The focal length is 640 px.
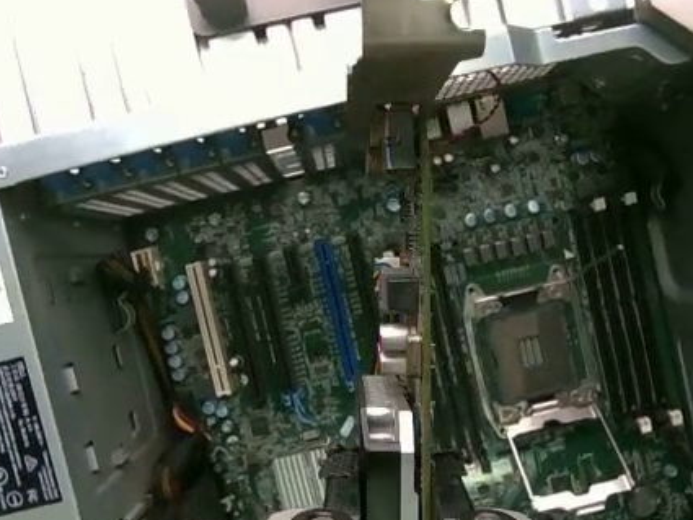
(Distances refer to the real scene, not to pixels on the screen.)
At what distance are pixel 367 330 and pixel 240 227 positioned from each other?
0.10 meters

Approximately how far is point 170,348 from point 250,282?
0.214ft

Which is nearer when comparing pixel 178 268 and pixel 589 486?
pixel 589 486

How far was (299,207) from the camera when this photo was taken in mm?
415

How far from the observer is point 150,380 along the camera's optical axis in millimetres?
399

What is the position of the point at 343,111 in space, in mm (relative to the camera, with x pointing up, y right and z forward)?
(69, -1, 300)

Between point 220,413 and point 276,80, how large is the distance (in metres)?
0.23

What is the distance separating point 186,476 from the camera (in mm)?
353

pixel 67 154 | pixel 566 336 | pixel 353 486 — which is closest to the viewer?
pixel 353 486

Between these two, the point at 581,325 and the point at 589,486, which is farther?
the point at 581,325

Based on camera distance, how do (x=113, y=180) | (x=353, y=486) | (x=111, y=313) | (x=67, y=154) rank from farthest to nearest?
(x=111, y=313) → (x=113, y=180) → (x=67, y=154) → (x=353, y=486)

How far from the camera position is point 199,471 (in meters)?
0.37

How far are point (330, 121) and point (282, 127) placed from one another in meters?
0.02

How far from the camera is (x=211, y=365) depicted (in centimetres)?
40.0

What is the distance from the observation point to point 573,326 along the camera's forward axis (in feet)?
1.36

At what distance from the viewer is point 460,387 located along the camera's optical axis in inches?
16.25

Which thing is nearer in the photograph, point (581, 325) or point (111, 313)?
point (111, 313)

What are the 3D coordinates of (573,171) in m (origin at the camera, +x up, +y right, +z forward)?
(0.057, 0.147, 0.415)

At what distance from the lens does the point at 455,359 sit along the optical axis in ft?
1.35

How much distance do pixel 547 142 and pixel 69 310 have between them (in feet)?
0.99

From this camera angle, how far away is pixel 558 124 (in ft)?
1.36

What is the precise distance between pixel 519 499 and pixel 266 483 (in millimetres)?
165

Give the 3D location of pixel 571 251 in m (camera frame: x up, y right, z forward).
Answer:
(0.005, 0.146, 0.414)
